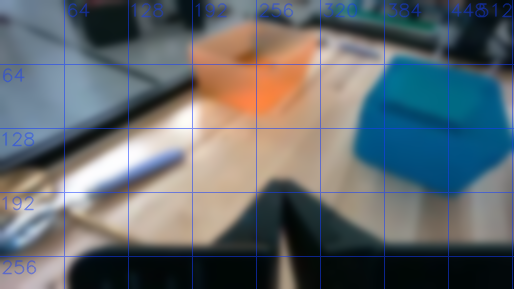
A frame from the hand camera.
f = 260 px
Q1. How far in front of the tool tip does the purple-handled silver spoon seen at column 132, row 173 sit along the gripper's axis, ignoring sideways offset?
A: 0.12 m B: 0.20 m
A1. A

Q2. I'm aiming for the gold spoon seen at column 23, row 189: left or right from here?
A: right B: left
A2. B

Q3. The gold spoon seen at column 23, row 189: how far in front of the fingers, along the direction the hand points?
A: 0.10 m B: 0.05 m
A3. A

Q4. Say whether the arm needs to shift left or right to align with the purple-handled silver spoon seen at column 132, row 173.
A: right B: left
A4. B

